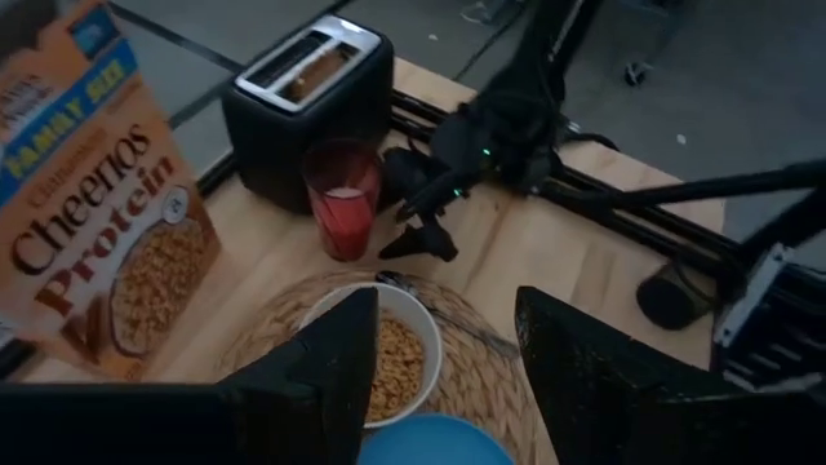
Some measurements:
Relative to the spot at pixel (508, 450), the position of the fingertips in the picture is higher.
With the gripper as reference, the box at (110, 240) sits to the left.
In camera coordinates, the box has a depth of 354 millimetres.
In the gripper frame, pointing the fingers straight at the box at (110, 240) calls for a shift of 272 millimetres left and 69 millimetres down.
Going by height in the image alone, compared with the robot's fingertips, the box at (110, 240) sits higher.
